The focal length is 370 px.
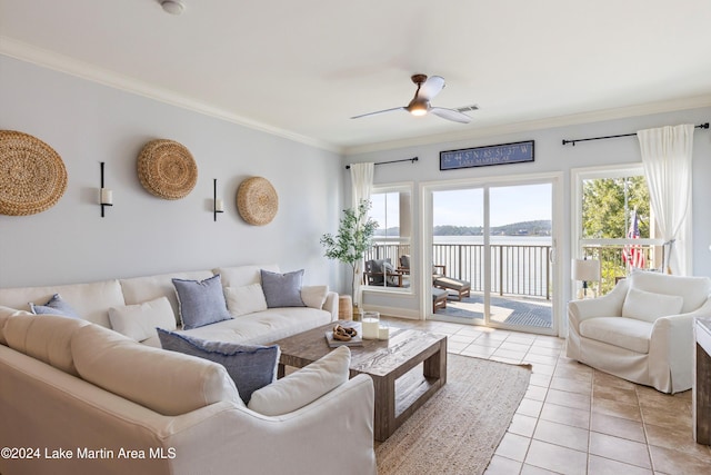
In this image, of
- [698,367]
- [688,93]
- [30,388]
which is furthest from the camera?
[688,93]

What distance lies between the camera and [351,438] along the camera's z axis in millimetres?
1533

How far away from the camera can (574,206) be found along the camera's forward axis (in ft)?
14.4

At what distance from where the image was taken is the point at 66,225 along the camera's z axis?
2.98m

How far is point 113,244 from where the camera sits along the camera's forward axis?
129 inches

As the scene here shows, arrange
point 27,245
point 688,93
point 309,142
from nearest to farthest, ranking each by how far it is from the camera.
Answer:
point 27,245, point 688,93, point 309,142

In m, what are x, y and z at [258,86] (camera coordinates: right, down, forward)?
(-0.91, -1.41, 3.49)

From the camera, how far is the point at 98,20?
2.41m

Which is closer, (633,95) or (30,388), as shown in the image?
(30,388)

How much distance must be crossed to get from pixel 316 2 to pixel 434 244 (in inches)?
152

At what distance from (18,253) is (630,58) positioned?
486 cm

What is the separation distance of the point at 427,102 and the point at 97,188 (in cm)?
288

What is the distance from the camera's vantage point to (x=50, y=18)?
2.38m

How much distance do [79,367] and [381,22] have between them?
8.04 ft

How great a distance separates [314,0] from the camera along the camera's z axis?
2.21m

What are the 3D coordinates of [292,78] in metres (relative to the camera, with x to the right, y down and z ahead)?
(-0.56, -1.41, 3.31)

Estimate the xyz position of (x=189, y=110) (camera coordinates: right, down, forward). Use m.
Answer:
(-1.72, -1.31, 3.87)

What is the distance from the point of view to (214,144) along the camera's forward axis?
163 inches

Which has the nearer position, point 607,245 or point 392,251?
point 607,245

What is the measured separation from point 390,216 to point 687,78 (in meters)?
3.59

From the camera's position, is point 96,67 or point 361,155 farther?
point 361,155

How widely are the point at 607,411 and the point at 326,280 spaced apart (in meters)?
3.83

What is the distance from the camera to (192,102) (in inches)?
152
